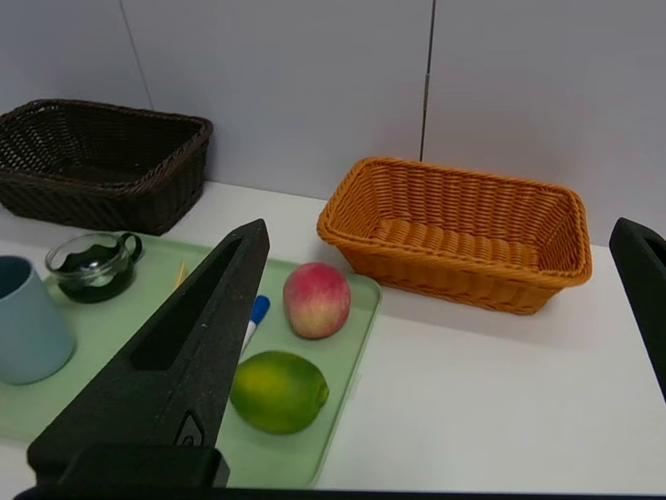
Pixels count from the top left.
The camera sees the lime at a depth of 360 millimetres.
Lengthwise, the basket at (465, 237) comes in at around 291 millimetres.
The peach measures 66 millimetres across.
